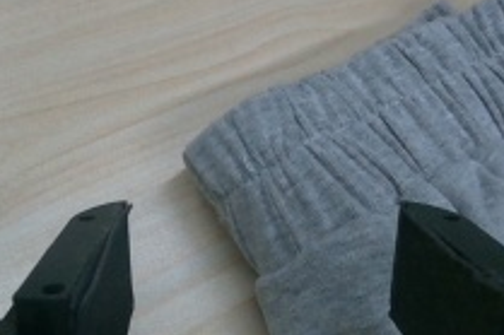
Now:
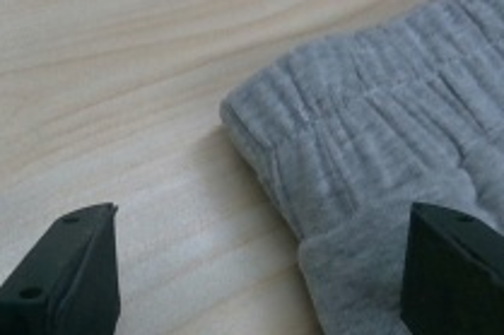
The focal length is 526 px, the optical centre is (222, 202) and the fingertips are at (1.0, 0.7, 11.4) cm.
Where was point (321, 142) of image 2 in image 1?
[266, 190]
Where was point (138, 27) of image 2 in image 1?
[116, 73]
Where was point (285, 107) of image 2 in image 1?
[233, 159]
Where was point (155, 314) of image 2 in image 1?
out of view
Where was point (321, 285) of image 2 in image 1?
[274, 319]
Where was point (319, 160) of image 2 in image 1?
[265, 207]
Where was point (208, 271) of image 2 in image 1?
[184, 301]
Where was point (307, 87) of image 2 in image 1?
[251, 140]
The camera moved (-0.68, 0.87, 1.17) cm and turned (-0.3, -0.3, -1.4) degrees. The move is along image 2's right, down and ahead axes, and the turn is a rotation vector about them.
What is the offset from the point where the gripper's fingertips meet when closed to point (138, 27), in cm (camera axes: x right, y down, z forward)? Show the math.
Same point in image 1: (116, 73)
Lens distortion: small
Without the rotation = (116, 73) rotated by (0.3, 0.3, 1.4) degrees = (122, 68)
Shift in y = 68 − 27 = 41 px
Pixels from centre = 68 − 202 = -134 px
Depth = (focal length × move down − pixels from centre × move ahead) / shift = (526 × 0.87 − (-134) × 1.17) / 41 = (457.62 − (-156.78)) / 41 = 614.4 / 41 = 15.0 cm
Right of the camera = (x − centre x) × depth / focal length = (138 − 222) × 15.0 / 526 = -2.4 cm
Down from the camera = (y − centre y) × depth / focal length = (27 − 202) × 15.0 / 526 = -5.0 cm
From the fingertips = (right, down, depth) − fingertips = (-2.4, -5.0, 15.0) − (1.0, 0.7, 11.4) = (-3.4, -5.7, 3.6) cm
Between the fingers? no
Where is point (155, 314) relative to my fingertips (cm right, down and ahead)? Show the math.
Same point in image 1: out of view, so can't triangulate
Estimated depth ≈ 12.9 cm
Right of the camera = (x − centre x) × depth / focal length = (155 − 222) × 12.9 / 526 = -1.6 cm
Down from the camera = (y − centre y) × depth / focal length = (314 − 202) × 12.9 / 526 = 2.7 cm
From the fingertips = (right, down, depth) − fingertips = (-1.6, 2.7, 12.9) − (1.0, 0.7, 11.4) = (-2.6, 2.0, 1.5) cm
Between the fingers? no
